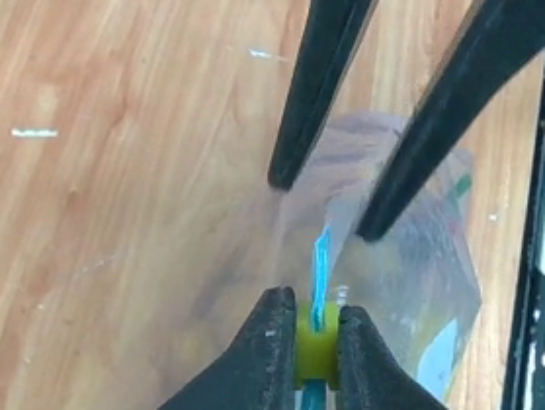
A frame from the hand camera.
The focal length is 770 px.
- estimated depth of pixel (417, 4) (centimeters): 49.3
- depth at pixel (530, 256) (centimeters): 43.9
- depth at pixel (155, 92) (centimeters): 46.8
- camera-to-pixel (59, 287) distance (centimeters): 42.6
